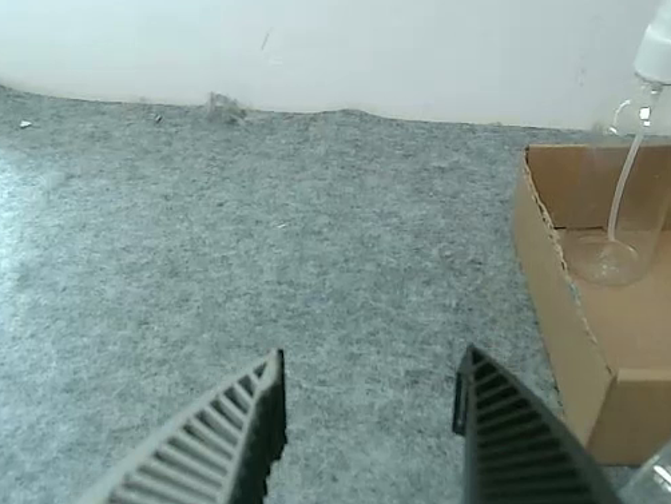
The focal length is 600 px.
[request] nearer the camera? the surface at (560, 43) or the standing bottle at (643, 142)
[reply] the standing bottle at (643, 142)
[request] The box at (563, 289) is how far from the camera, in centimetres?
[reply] 30.6 cm
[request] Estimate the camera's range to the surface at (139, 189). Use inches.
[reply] 19.2 in
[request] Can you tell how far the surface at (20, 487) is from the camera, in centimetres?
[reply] 29.1 cm
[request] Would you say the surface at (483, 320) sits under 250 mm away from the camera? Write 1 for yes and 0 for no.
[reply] 0
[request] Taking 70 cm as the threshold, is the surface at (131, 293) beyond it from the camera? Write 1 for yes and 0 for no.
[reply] 0
